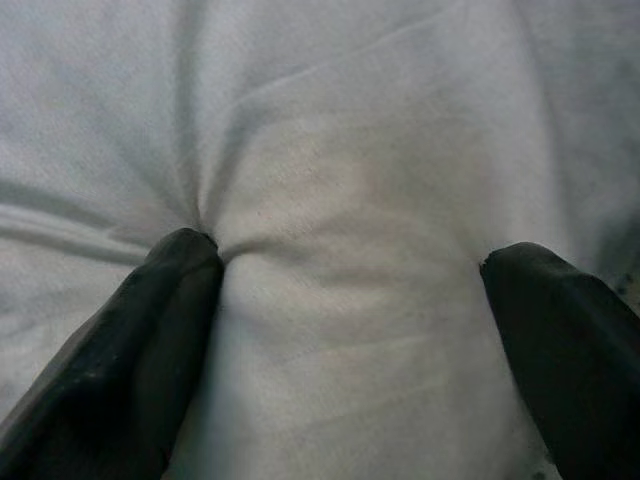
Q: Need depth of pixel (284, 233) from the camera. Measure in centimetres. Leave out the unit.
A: 8.4
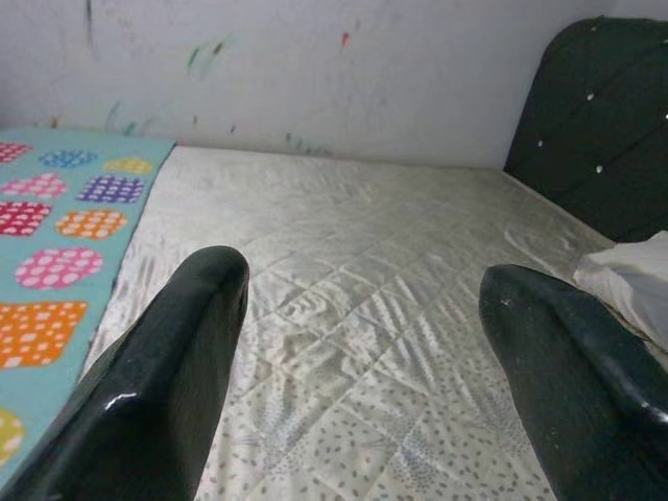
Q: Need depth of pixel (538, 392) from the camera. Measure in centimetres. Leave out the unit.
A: 7.9
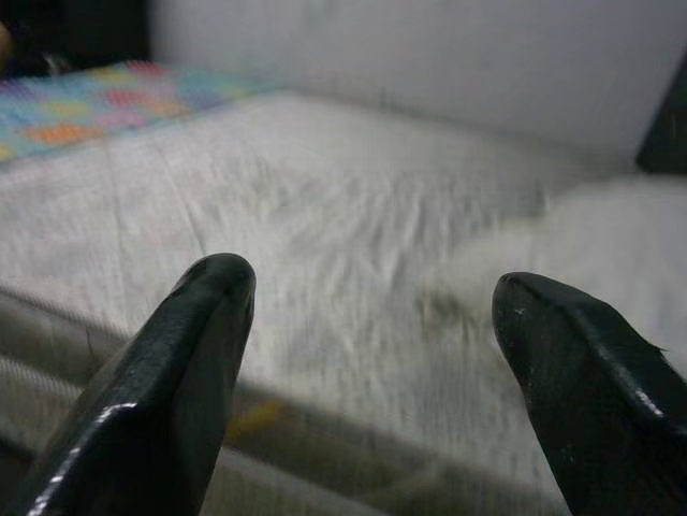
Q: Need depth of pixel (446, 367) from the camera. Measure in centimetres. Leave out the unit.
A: 43.3
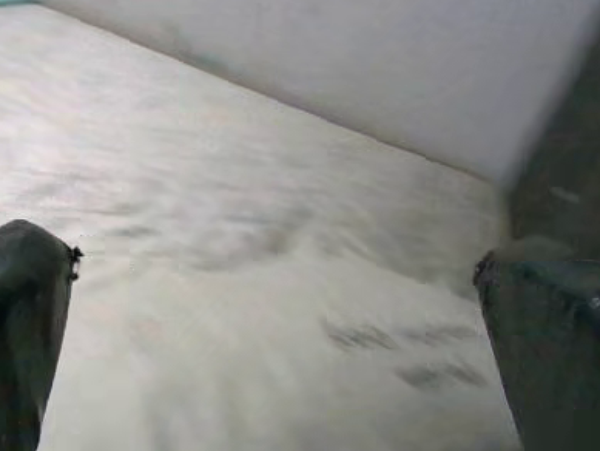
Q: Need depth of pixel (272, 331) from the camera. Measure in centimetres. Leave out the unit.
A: 44.2
